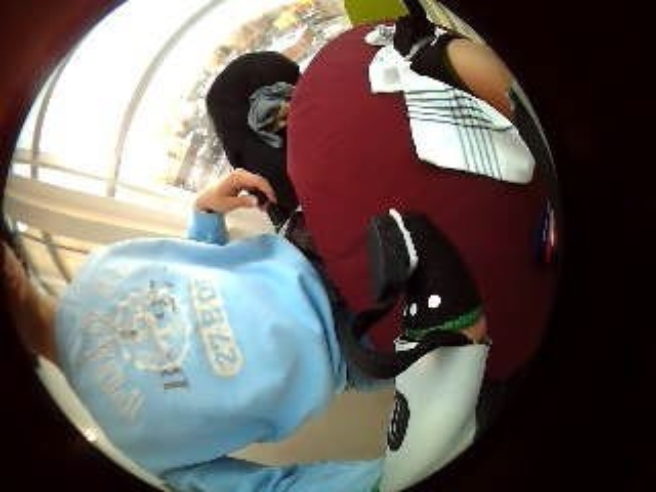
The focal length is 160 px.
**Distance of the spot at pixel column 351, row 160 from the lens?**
172 mm.

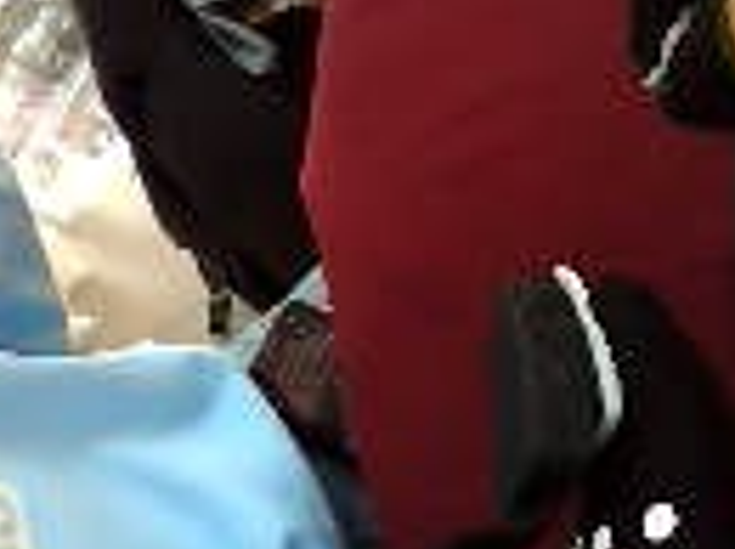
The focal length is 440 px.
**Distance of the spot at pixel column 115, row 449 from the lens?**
194 mm.

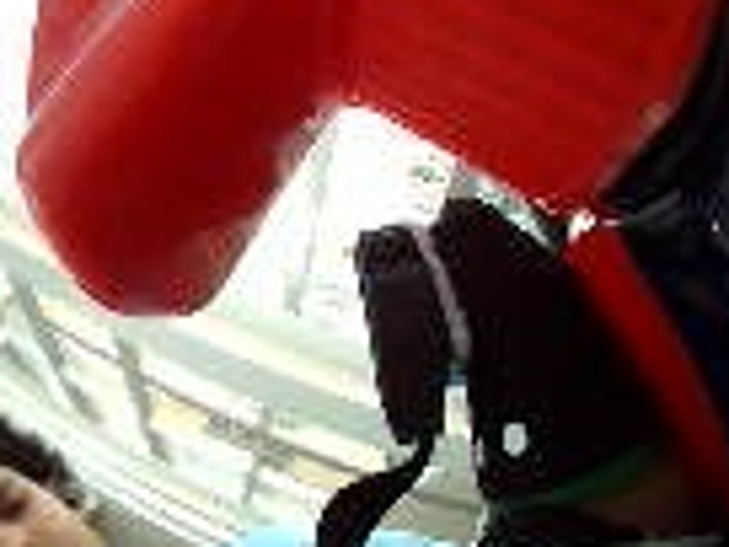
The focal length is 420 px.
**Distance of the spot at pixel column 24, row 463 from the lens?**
360 mm.

